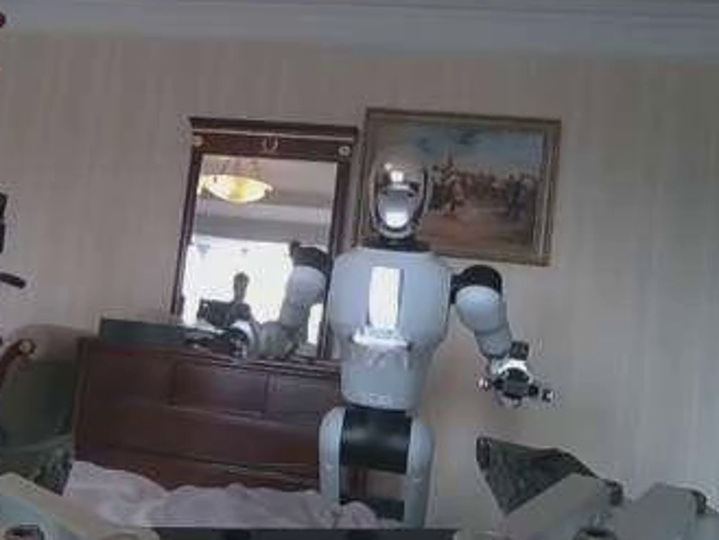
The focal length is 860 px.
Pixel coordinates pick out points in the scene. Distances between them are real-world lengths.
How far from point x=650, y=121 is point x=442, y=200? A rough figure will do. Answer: 0.9 m
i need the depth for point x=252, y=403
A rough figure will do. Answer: 3.2 m
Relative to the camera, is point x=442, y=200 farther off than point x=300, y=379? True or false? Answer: true
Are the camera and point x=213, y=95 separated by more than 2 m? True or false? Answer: true
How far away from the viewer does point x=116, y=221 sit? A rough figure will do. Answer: 3.8 m
